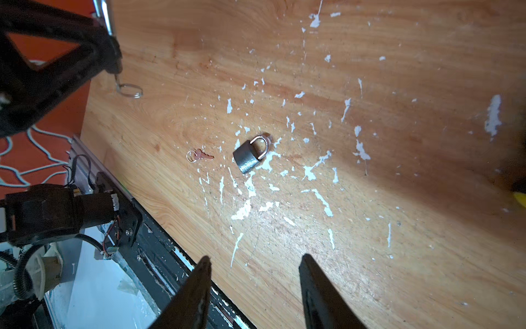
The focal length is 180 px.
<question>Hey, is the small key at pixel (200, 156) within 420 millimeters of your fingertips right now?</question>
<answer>Yep.</answer>
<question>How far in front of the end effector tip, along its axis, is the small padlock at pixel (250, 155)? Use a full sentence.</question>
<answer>Along the gripper's pointing direction, the small padlock at pixel (250, 155) lies ahead of the fingertips by 146 millimeters.</answer>
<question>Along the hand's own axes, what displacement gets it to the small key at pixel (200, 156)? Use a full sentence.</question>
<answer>Measured from the fingertips in the end effector's frame, the small key at pixel (200, 156) lies 86 millimeters left, 38 millimeters down and 199 millimeters forward.</answer>
